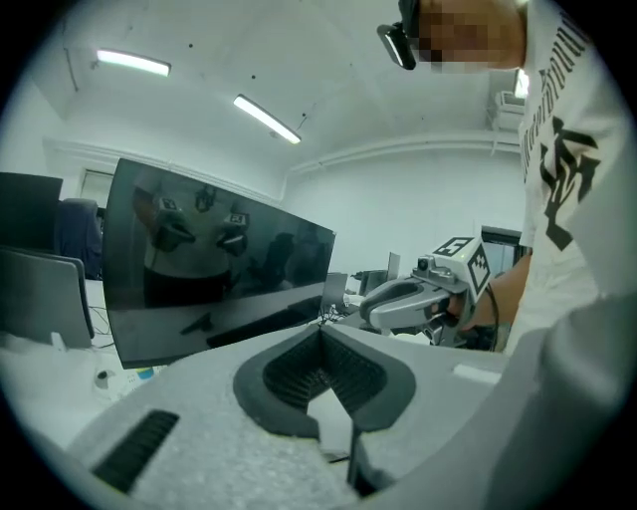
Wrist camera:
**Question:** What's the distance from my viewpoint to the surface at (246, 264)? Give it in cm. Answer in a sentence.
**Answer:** The surface at (246, 264) has a depth from the camera of 31.9 cm.

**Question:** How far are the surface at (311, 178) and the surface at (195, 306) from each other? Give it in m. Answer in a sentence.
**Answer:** The surface at (195, 306) lies at a distance from the surface at (311, 178) of about 3.639 m.

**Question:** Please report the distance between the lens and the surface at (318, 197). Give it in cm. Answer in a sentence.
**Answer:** From the lens, the surface at (318, 197) is about 318.0 cm away.

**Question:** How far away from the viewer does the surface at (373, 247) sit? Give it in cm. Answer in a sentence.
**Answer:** The surface at (373, 247) lies at roughly 232.8 cm from the camera.

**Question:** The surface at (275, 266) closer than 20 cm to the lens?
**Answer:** No.

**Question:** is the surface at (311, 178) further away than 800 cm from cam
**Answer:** No.

